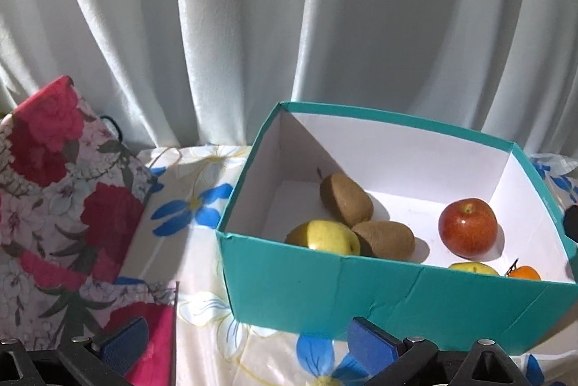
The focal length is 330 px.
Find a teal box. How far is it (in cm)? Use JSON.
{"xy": [375, 293], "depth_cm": 19.6}
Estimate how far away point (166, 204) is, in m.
0.397
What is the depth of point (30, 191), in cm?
25.9
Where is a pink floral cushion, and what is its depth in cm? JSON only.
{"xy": [6, 223], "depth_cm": 23.2}
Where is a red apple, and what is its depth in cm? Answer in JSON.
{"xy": [468, 226], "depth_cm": 27.2}
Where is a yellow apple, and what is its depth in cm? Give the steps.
Pixel: (322, 235)
Edge pixels: (292, 229), (359, 242)
Size in the image = √((359 − 292)² + (242 − 229)²) = 68 px
Actual size ≈ 5.9 cm
Depth = focal length × actual size ÷ size in the image = 330 × 5.9 ÷ 68 = 28.6 cm
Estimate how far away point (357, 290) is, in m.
0.199
